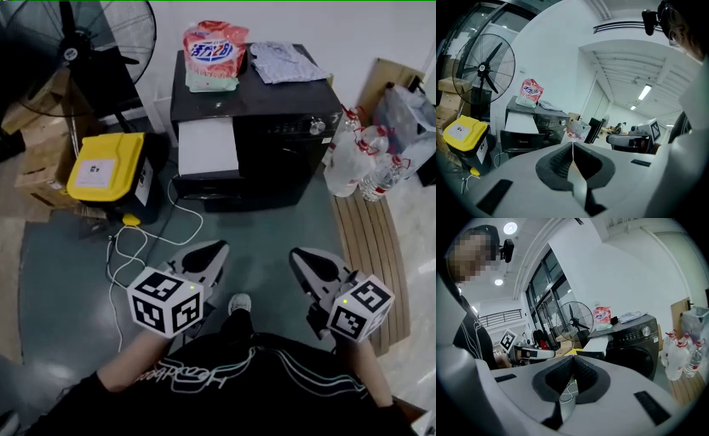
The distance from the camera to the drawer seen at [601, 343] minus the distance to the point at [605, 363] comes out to 16in.
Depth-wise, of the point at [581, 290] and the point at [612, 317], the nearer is the point at [612, 317].
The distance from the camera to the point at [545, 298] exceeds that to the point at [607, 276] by 69in.
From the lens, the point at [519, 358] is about 6in away.
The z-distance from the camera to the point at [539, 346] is 120in.
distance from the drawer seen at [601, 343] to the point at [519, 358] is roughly 21in
